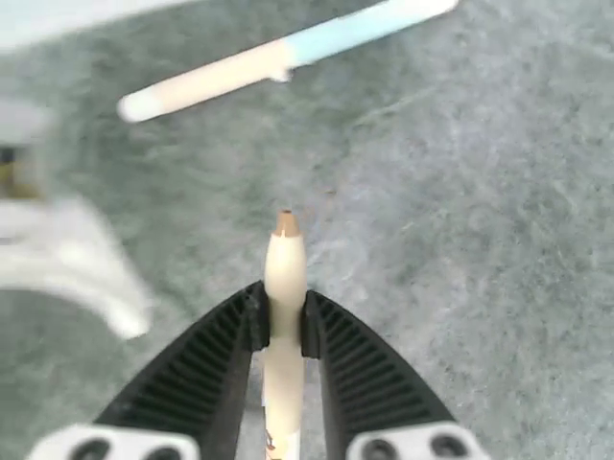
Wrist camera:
1. Compute the norm of the vector from the cream pen @ <285, 263> to the spot at pixel <549, 23>. In centimetres, please. A rough figure will do.
About 16cm.
2. Where along the depth axis is the cream pen @ <285, 263>, counting from the camera? In centimetres, please. A rough figure will do.
About 12cm.
3. Tell me if the spot at pixel <118, 198> is farther away than the spot at pixel <153, 365>. Reply YES or NO.
YES.
4. is the spot at pixel <282, 205> nearer to camera compared to the spot at pixel <598, 356>
Reply YES or NO.
YES.
5. Figure out whether the spot at pixel <161, 336> or the spot at pixel <549, 23> is nearer the camera.
The spot at pixel <549, 23>.
6. What's the range from the camera to the spot at pixel <493, 189>? In centimetres, please. A rough figure will do.
About 21cm.
7. need distance the spot at pixel <153, 365> to the spot at pixel <118, 198>
In centimetres, please. A rough figure will do.
About 13cm.
8. how far is the spot at pixel <598, 356> from the spot at pixel <161, 336> in real life
In centimetres, please. A rough figure will do.
About 23cm.
